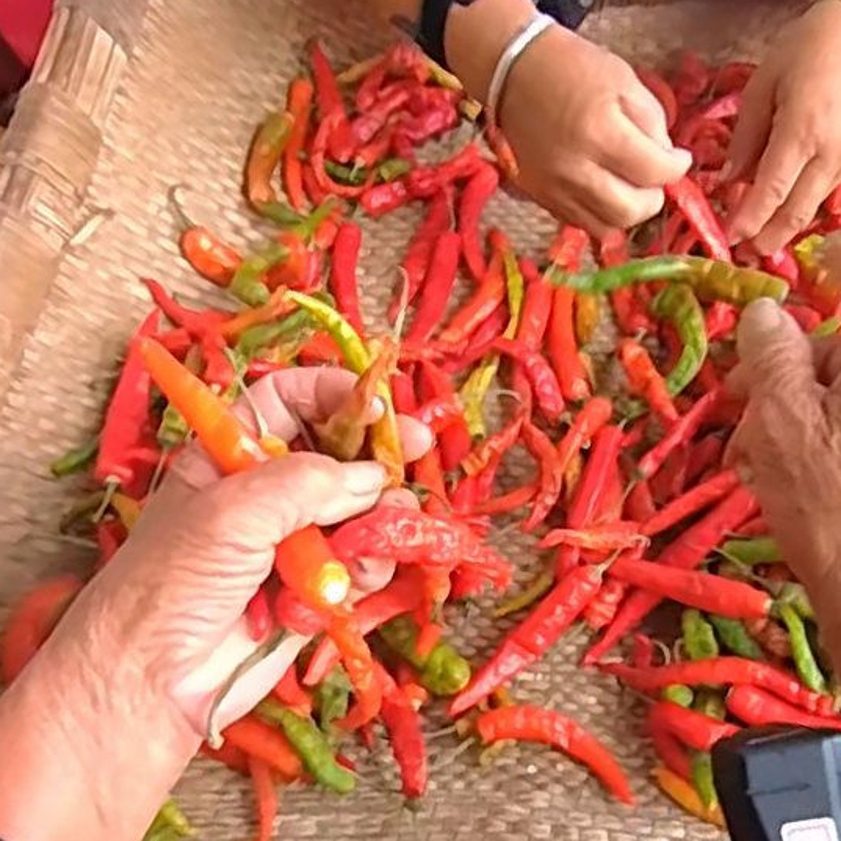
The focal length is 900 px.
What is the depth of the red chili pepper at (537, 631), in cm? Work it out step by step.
Endpoints: (603, 563), (457, 715)
Physical size ≈ 10.4 cm
Size in pixels = sqrt((603 - 457)^2 + (715 - 563)^2) = 211 px
Depth = focal length * physical size / size in pixels = 900 * 10.4 / 211 = 44.4 cm
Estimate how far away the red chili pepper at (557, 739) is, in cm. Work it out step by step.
Endpoints: (476, 720), (632, 787)
Physical size ≈ 8.0 cm
Size in pixels = sqrt((632 - 476)^2 + (787 - 720)^2) = 170 px
Depth = focal length * physical size / size in pixels = 900 * 8.0 / 170 = 42.4 cm
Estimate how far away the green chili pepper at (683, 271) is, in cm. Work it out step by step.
Endpoints: (550, 273), (789, 290)
Physical size ≈ 9.0 cm
Size in pixels = sqrt((789 - 550)^2 + (290 - 273)^2) = 240 px
Depth = focal length * physical size / size in pixels = 900 * 9.0 / 240 = 33.8 cm
